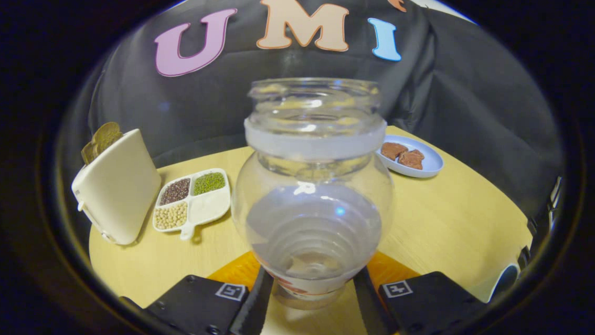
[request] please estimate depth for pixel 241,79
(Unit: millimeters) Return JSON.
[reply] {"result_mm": 465}
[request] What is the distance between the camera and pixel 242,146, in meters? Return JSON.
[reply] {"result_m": 0.582}
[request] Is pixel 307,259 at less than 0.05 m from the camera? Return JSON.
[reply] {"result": false}
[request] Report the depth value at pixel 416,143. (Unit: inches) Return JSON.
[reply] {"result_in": 16.1}
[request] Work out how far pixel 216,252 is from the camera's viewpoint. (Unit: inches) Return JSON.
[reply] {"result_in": 7.1}
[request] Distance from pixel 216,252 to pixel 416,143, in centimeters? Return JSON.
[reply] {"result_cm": 55.0}
